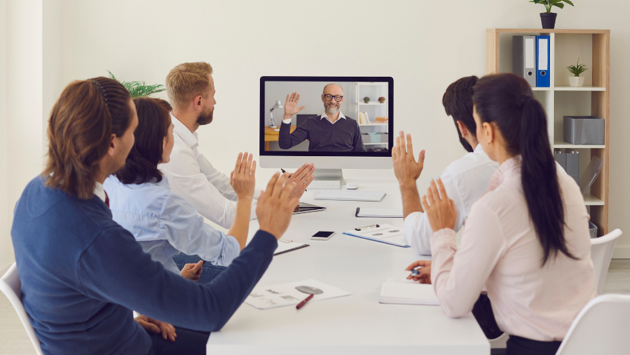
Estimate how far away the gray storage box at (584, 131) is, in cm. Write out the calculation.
Endpoints: (563, 130), (604, 130)
Real span: about 29.2 cm
Span in pixels = 604 - 563 = 41 px
Focal length: about 510 px
Depth = focal length * real span / span in pixels = 510 * 29.2 / 41 = 363.2 cm
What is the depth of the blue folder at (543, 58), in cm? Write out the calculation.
Endpoints: (542, 35), (542, 87)
Real span: about 35.9 cm
Span in pixels = 87 - 35 = 52 px
Depth = focal length * real span / span in pixels = 510 * 35.9 / 52 = 352.1 cm
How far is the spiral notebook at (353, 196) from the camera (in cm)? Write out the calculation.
Endpoints: (317, 194), (384, 196)
Real span: about 34.3 cm
Span in pixels = sqrt((384 - 317)^2 + (196 - 194)^2) = 67 px
Depth = focal length * real span / span in pixels = 510 * 34.3 / 67 = 261.1 cm
